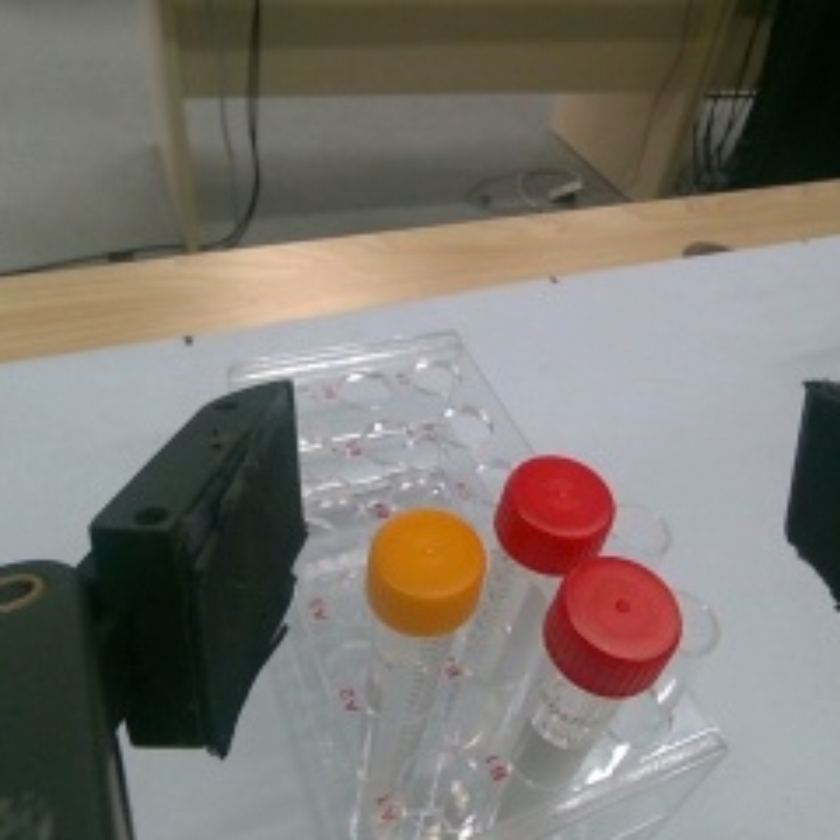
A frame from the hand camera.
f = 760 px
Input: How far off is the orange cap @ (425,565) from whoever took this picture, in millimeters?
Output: 131 mm
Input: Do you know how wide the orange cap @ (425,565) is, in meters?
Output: 0.019 m
